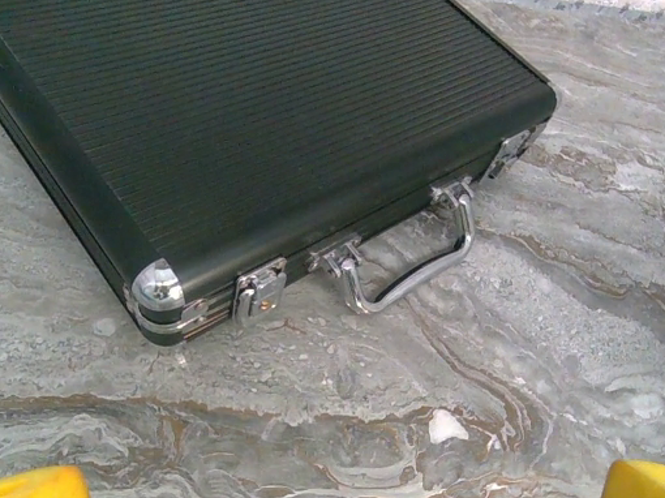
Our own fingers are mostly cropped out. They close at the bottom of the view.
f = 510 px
1. How do I reposition the tool tip sideways and up or down so it's aimed at the black case near x=219, y=136? Answer in a sentence.
The move is 5.8 centimetres to the left and 3.8 centimetres up.
2. Q: how far are the fingertips from the metal handle near x=342, y=266? Answer in a sentence.
I'd put it at 18.1 centimetres.
3. I need the approach-axis distance from the fingertips to the black case near x=219, y=136. Tell me briefly.
18.4 centimetres ahead.
